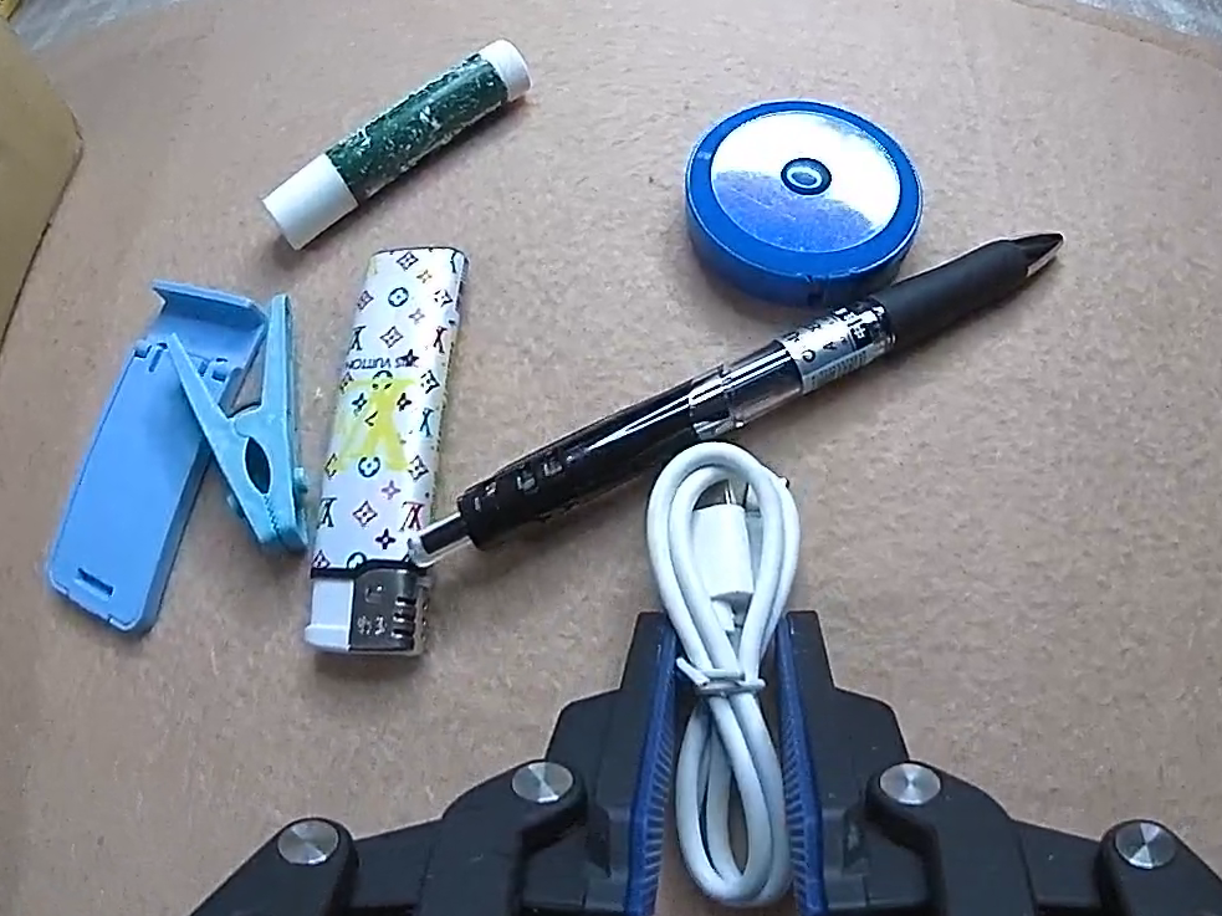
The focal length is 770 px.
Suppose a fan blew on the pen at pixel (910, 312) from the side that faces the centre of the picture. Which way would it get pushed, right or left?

right

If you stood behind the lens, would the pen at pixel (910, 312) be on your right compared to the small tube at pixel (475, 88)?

yes

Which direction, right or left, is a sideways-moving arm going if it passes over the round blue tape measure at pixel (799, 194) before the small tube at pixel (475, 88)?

left

